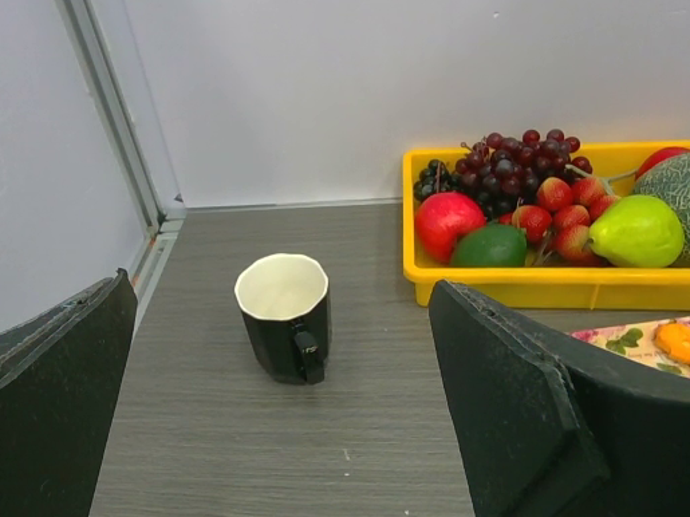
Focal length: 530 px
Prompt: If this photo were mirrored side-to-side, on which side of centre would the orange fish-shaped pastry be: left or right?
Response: left

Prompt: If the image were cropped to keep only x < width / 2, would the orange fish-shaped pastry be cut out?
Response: yes

